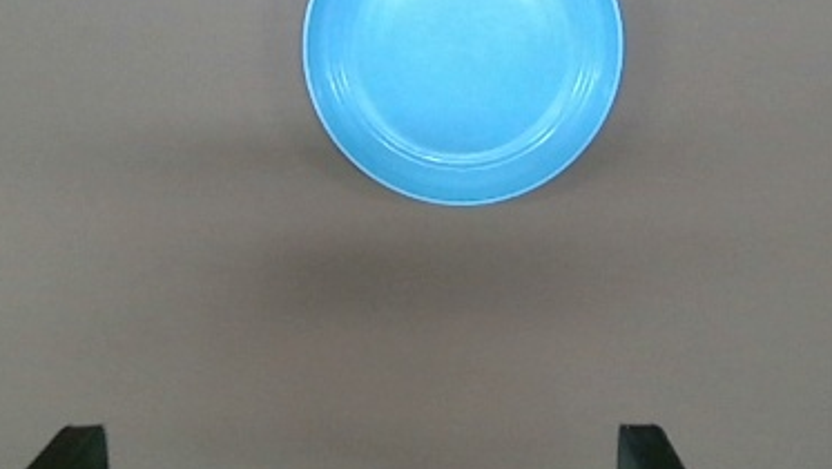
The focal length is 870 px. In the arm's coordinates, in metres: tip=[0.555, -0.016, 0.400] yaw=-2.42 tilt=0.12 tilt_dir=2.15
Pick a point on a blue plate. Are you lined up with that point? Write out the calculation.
Blue plate: at (465, 18)
Where the gripper would land: (414, 85)
Offset right in the image ~ 0.033 m
Offset up in the image ~ 0.043 m
Image right, in the arm's axes = (cos(yaw), sin(yaw)) = (cos(-2.42), sin(-2.42)) = (-0.751, -0.661)
Image up, in the arm's axes = (-sin(yaw), cos(yaw)) = (0.661, -0.751)
Move = offset right * image right + offset up * image up = 0.033 * (-0.751, -0.661) + 0.043 * (0.661, -0.751) = (0.004, -0.054) m
Target = tip + move = (0.555, -0.016) + (0.004, -0.054) = (0.559, -0.070) m
Length of the move = sqrt(0.004**2 + (-0.054)**2) = 0.054 m
Lined up (within 0.02 m)? 0.054 >= 0.02, so no
